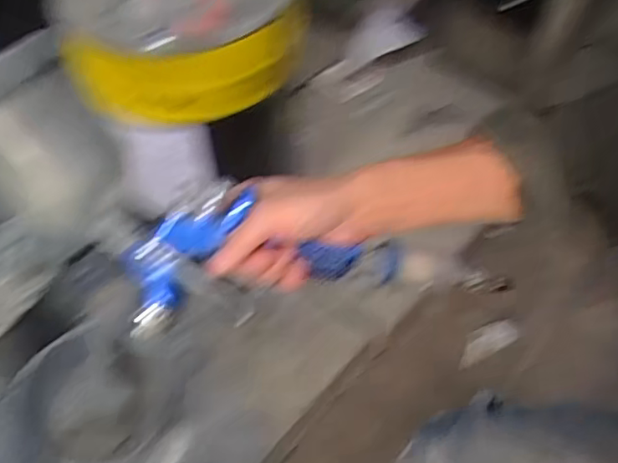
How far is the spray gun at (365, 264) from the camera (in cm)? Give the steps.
Endpoints: (139, 306), (437, 262)
Physical size ≈ 23.7 cm
Size in pixels = sqrt((437 - 139)^2 + (306 - 262)^2) = 301 px
Focal length ≈ 600 px
Depth = focal length * physical size / size in pixels = 600 * 23.7 / 301 = 47.2 cm
